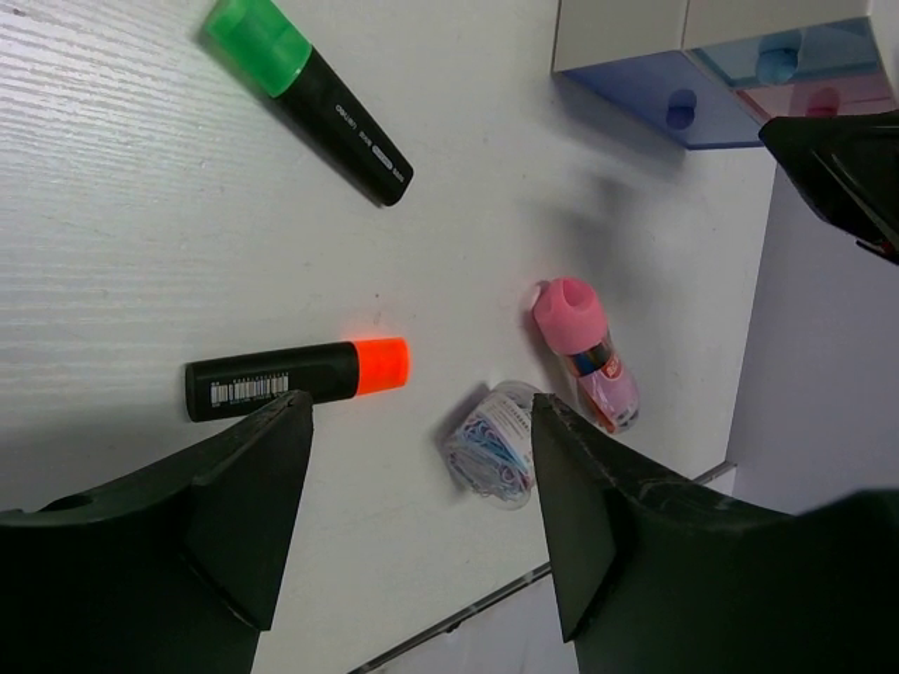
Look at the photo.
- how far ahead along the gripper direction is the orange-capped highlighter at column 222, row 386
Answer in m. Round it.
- Approximately 0.04 metres.
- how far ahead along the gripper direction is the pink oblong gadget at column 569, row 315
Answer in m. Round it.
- Approximately 0.16 metres.
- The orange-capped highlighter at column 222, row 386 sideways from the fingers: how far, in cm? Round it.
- I'd say 8 centimetres to the left.
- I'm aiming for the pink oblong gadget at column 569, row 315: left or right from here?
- Easy: right.
